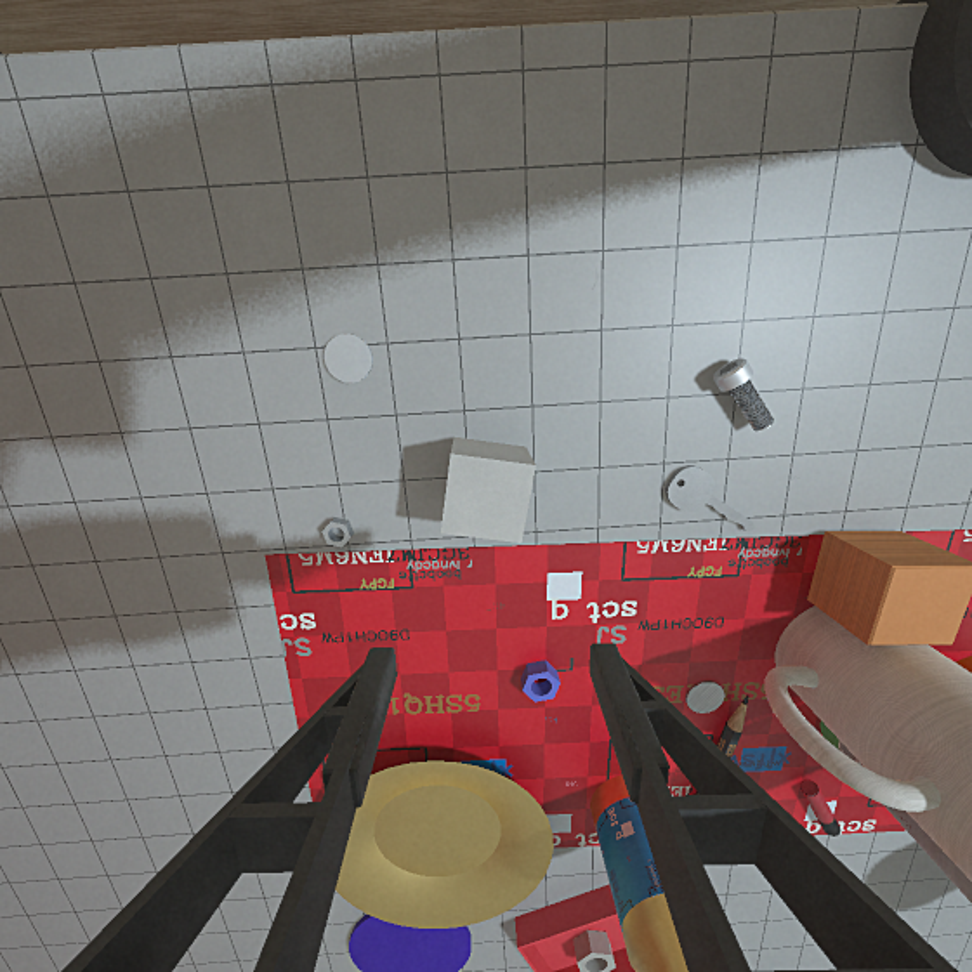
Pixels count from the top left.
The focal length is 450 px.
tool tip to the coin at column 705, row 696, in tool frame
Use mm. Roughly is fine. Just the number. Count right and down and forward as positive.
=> [132, 125, 126]
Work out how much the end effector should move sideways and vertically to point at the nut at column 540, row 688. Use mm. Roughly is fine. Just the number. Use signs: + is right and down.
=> [31, 114]
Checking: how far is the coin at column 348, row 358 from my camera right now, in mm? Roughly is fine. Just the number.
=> 208
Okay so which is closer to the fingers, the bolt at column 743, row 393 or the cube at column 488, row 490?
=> cube
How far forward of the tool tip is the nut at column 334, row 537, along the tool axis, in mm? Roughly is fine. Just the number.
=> 119
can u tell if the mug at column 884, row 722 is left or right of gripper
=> right
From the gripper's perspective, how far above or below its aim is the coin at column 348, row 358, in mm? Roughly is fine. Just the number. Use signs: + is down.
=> -73
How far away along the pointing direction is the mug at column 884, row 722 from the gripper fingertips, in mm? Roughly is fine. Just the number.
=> 62
